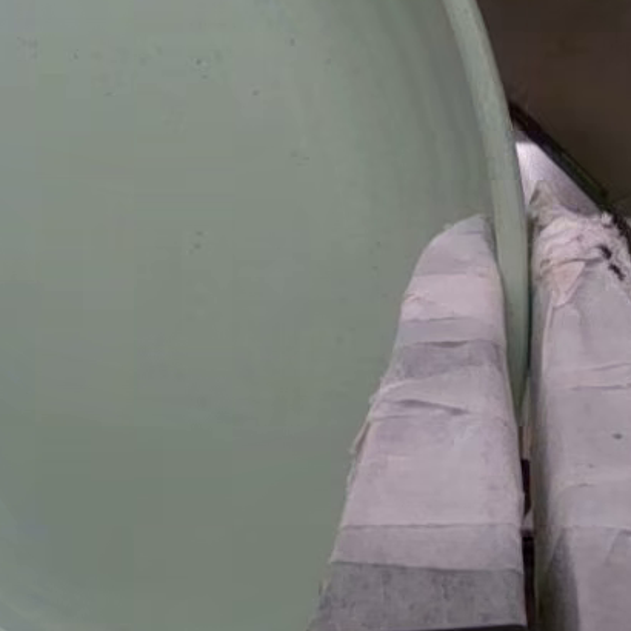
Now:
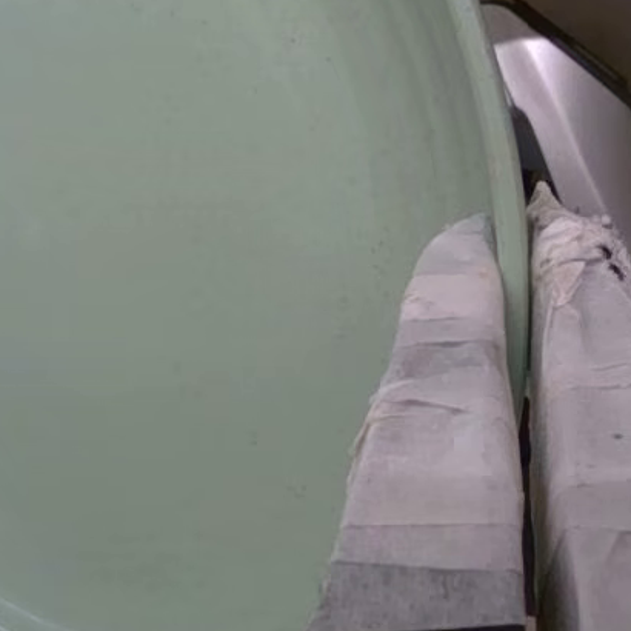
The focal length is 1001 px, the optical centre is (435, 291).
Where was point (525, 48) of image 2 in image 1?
[517, 152]
